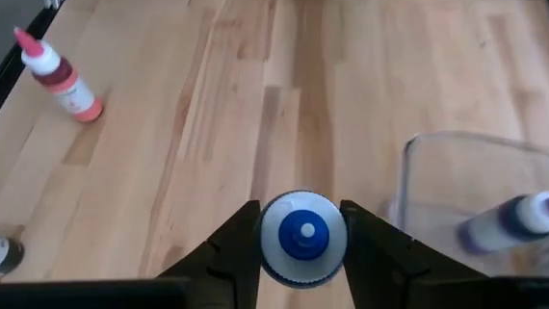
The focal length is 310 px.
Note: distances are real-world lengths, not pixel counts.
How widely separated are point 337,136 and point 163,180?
0.200 metres

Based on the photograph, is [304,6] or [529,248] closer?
[529,248]

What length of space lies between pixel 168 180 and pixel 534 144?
419 millimetres

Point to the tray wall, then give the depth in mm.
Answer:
(404, 190), 333 mm

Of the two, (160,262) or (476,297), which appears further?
(160,262)

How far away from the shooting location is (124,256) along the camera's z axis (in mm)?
296

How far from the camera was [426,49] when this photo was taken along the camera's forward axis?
427 millimetres

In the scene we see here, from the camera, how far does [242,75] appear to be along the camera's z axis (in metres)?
0.401

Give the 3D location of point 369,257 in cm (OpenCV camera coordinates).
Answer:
(2.3, 2.5, 7.6)

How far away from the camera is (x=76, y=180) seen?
0.331 meters

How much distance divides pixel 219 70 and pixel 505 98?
1.193 feet

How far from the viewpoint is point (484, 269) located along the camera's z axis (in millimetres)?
296

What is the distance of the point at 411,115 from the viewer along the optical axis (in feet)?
1.238

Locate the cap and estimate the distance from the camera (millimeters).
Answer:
[304,233], 88 millimeters

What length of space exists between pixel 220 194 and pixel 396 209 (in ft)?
0.603

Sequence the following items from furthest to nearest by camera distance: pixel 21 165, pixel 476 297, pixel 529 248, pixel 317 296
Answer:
pixel 21 165, pixel 529 248, pixel 317 296, pixel 476 297

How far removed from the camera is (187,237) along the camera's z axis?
0.306 meters

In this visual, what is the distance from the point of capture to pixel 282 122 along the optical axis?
1.210ft

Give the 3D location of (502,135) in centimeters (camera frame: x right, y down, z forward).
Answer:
(26.8, -2.3, 36.6)
